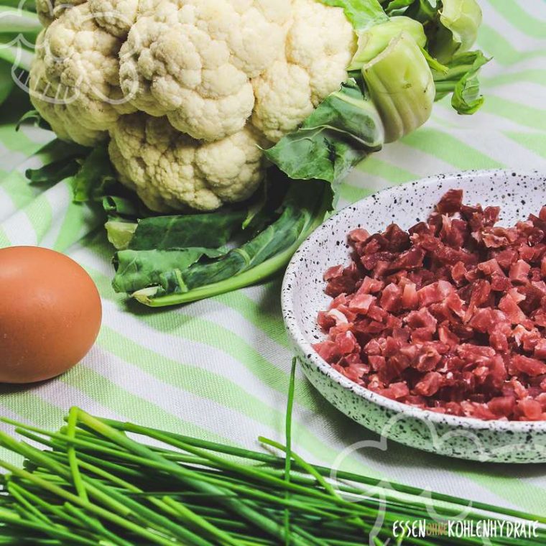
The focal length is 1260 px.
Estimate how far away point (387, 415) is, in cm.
41.3
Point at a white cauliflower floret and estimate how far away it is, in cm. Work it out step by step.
Pixel: (184, 164)
Endpoints: (109, 151), (261, 179)
Size in pixels = √((261 - 109)² + (179 - 151)²) = 155 px
Real size ≈ 6.3 cm
Distance = focal length × real size / size in pixels = 1260 × 6.3 / 155 = 51.2 cm
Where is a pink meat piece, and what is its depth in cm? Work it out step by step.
Pixel: (435, 292)
Endpoints: (418, 299), (452, 285)
Size in pixels = √((452 - 418)² + (299 - 285)²) = 37 px
Real size ≈ 1.4 cm
Distance = focal length × real size / size in pixels = 1260 × 1.4 / 37 = 47.7 cm
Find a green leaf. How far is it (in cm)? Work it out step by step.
Pixel: (250, 253)
Endpoints: (149, 305), (330, 200)
Size in pixels = √((330 - 149)² + (305 - 200)²) = 209 px
Real size ≈ 8.4 cm
Distance = focal length × real size / size in pixels = 1260 × 8.4 / 209 = 50.6 cm
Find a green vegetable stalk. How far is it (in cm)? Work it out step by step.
Pixel: (401, 87)
Endpoints: (401, 32), (402, 136)
Size in pixels = √((402 - 401)² + (136 - 32)²) = 104 px
Real size ≈ 4.1 cm
Distance = focal length × real size / size in pixels = 1260 × 4.1 / 104 = 49.7 cm
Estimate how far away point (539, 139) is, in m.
0.549
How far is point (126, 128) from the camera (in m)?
0.519
